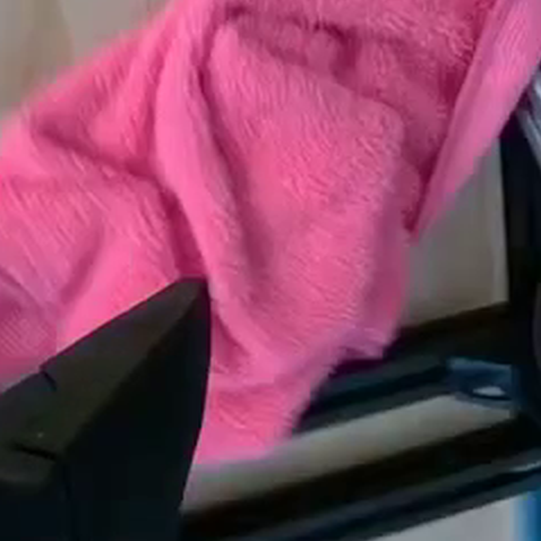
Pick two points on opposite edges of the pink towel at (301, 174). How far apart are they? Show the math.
True size ≈ 11.5 cm
Opposite edges: (102, 49), (411, 243)
Apparent size = sqrt((411 - 102)^2 + (243 - 49)^2) = 365 px
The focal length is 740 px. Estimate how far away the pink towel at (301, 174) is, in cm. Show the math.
Distance from the camera = focal length * true size / apparent size = 740 * 11.5 / 365 = 23.3 cm
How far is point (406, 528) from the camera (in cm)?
28.6
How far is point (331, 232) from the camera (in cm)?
22.5
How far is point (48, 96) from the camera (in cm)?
22.0
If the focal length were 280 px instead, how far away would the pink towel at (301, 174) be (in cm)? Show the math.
Distance from the camera = focal length * true size / apparent size = 280 * 11.5 / 365 = 8.8 cm
